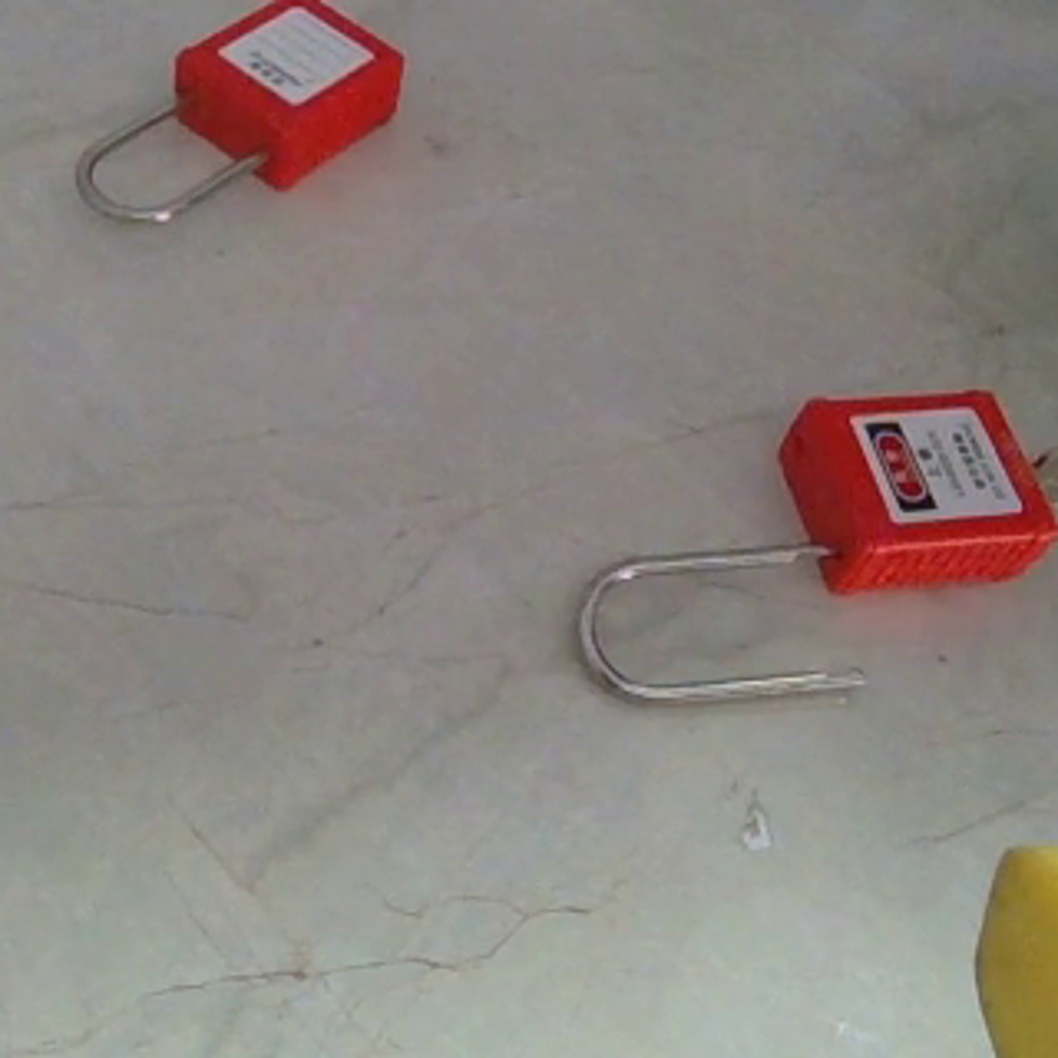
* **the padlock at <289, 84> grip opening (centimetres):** 3.9
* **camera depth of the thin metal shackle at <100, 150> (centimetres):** 31.8
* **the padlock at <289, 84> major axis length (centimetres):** 8.5
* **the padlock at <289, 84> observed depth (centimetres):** 31.6
